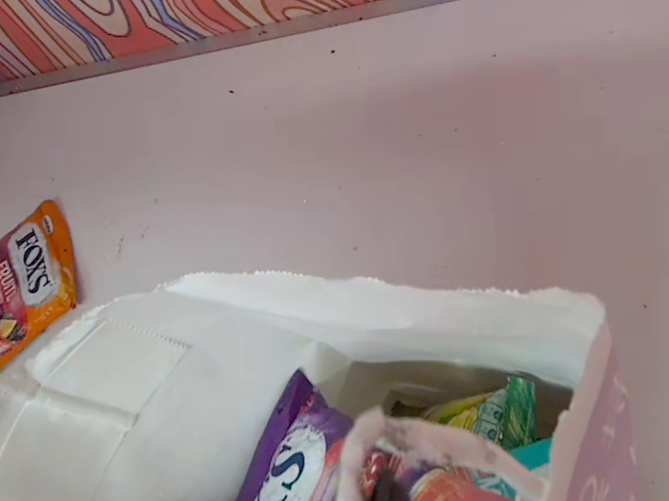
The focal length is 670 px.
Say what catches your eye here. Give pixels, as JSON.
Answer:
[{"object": "green packet", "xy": [487, 407]}]

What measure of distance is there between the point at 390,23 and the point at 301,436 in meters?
0.404

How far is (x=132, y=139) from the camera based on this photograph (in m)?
0.690

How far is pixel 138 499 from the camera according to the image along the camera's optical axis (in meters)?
0.294

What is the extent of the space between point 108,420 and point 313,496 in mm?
86

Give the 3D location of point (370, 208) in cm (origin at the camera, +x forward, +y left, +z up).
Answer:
(52.9, -2.8, 3.4)

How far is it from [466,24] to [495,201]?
166 mm

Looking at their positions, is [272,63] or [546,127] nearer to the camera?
[546,127]

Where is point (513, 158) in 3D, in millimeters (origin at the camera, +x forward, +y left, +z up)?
(487, -133, 65)

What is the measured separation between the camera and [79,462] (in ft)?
0.909

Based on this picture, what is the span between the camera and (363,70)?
0.586m

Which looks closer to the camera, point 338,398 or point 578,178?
point 338,398

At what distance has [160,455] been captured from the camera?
29.3 cm

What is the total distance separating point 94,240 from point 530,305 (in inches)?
21.29

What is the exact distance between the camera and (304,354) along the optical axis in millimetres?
288

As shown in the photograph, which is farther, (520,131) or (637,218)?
(520,131)

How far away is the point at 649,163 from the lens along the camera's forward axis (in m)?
0.440

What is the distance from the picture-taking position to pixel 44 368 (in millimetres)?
258
